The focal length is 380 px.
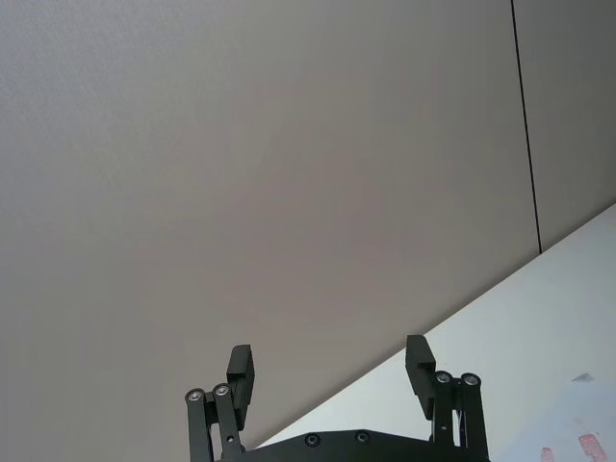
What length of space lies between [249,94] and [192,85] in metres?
0.05

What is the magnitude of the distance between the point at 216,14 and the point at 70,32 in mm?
105

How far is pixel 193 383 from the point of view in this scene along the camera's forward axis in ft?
1.10

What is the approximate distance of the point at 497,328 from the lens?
16.64 inches

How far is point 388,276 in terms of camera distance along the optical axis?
16.58 inches

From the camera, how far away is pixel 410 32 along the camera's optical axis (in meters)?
0.39

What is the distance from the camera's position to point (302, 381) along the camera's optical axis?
0.39 metres

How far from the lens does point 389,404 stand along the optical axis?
0.36 metres

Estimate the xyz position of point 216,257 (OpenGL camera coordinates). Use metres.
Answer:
(-0.081, -0.028, -0.328)

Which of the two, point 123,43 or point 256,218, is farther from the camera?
point 256,218

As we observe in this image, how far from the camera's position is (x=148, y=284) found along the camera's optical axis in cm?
30.6

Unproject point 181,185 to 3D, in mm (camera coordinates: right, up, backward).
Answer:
(-104, 32, -306)

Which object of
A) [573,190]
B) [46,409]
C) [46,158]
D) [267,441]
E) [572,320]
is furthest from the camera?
[573,190]

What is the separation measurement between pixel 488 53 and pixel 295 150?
11.14 inches

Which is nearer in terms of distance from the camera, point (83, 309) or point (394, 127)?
point (83, 309)

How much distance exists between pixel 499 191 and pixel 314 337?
1.004 feet

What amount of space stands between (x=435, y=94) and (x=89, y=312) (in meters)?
0.40

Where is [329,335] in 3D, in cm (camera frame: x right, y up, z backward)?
(2.1, -11.5, -39.5)

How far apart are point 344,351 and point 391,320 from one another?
68mm

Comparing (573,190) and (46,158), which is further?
(573,190)

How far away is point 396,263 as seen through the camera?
0.42 metres

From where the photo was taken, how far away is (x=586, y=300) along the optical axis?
16.85 inches

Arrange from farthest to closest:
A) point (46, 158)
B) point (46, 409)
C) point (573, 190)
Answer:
point (573, 190)
point (46, 409)
point (46, 158)
